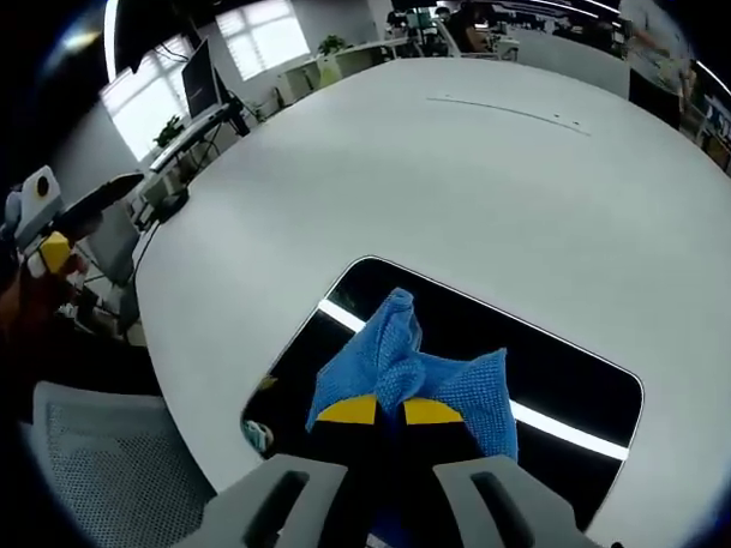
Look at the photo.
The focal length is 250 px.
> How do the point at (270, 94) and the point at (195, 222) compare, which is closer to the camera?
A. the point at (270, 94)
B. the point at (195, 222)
B
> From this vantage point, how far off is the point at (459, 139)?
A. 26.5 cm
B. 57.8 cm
A
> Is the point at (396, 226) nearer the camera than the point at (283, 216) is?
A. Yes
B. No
A
